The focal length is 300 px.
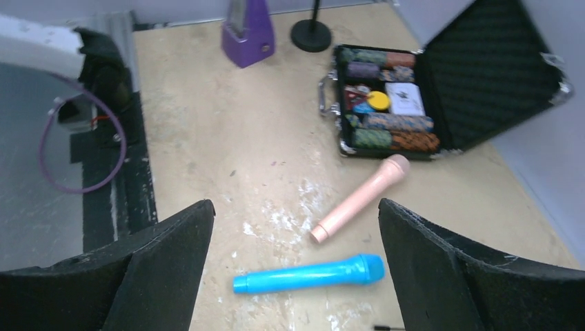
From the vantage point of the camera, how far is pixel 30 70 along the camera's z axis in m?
0.613

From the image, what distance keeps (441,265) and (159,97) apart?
2.162ft

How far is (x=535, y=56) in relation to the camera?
483 mm

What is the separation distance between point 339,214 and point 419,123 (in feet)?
0.871

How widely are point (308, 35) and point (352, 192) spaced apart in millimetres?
423

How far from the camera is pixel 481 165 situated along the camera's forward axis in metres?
0.632

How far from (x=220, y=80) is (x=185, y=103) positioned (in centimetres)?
9.4

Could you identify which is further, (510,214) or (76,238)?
(510,214)

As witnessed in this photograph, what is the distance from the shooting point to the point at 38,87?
1.950ft

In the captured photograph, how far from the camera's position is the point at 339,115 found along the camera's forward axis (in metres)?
0.604

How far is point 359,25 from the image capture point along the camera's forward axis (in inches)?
31.86

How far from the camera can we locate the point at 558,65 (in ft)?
1.456

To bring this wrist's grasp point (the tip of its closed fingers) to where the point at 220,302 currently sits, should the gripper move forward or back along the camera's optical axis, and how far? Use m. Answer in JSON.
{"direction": "forward", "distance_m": 0.306}

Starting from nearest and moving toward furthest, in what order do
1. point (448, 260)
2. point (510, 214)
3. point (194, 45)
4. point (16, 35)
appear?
point (448, 260) → point (16, 35) → point (510, 214) → point (194, 45)

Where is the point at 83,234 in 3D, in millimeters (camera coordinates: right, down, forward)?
(-342, 104, 472)

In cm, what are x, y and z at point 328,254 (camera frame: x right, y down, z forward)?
(5.1, 14.4, 50.6)

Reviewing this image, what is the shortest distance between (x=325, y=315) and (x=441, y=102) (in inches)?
19.38

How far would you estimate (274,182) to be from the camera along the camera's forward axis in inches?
22.06

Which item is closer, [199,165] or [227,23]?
[199,165]

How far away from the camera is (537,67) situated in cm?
47.7

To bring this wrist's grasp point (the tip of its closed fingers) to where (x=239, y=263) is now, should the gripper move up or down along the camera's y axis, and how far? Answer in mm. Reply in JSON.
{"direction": "down", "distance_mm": 126}

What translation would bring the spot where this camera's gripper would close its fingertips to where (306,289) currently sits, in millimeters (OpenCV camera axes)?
(16, 165, 328)

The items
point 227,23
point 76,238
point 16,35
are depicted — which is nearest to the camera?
point 16,35

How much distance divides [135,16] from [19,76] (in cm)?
28.7

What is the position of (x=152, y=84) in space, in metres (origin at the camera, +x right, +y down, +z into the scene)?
(-0.312, -0.183, 0.639)

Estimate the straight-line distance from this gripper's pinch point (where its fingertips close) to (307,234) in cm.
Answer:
38.2

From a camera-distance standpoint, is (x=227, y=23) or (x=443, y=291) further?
(x=227, y=23)
